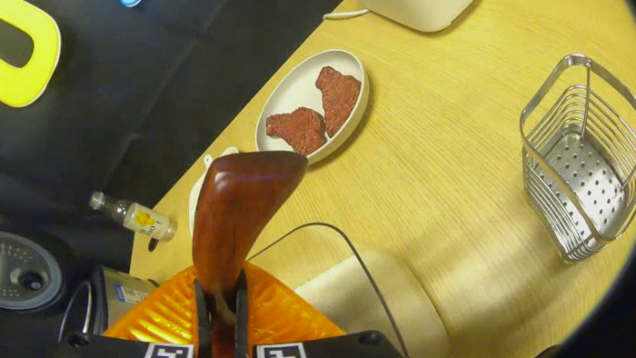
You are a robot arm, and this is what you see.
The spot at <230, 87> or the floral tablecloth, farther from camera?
No floral tablecloth in this image
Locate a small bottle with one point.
<134, 217>
